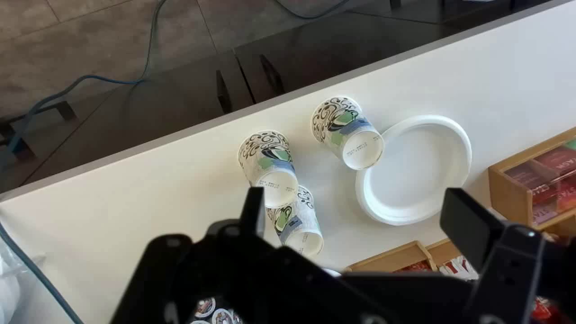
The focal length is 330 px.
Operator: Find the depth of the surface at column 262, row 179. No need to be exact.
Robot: 17 inches
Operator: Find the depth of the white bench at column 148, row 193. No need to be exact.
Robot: 21 inches
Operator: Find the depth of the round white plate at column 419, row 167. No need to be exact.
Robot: 24 inches
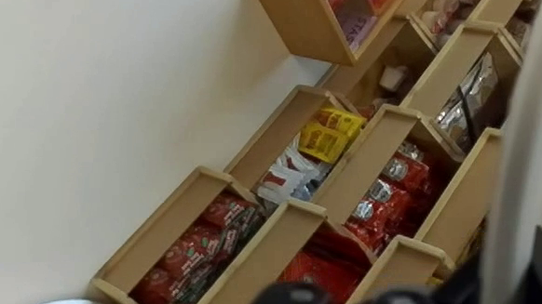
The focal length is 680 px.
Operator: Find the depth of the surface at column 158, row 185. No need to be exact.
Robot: 28 inches
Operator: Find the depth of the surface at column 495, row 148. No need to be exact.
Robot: 25 inches
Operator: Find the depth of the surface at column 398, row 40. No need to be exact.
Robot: 35 inches
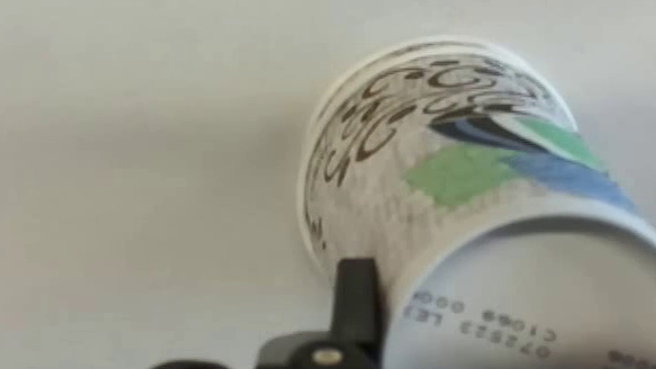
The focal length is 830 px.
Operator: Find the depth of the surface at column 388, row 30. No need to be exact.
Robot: 10 inches
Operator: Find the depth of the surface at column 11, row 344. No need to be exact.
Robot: 11 inches
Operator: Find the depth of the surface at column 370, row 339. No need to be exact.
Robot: 5 inches
